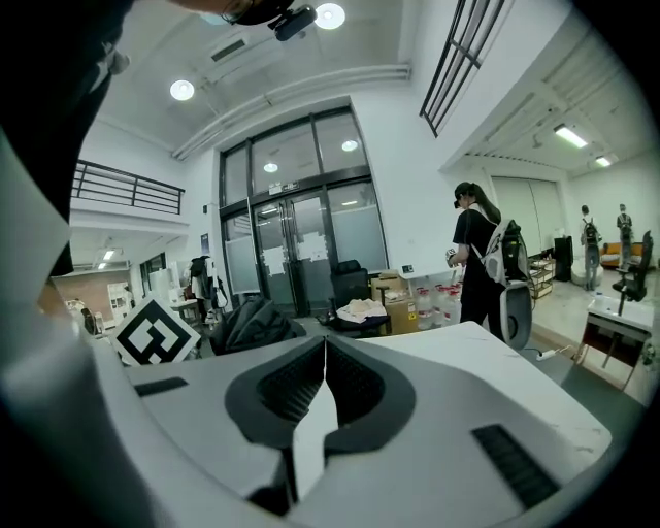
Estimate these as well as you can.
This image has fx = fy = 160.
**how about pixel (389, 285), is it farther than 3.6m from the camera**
No.

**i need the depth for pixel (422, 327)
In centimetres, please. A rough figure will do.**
184cm.

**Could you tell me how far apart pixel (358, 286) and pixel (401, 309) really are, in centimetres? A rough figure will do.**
66cm.

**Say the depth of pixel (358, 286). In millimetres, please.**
2129mm.

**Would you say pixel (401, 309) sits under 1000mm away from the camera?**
No.

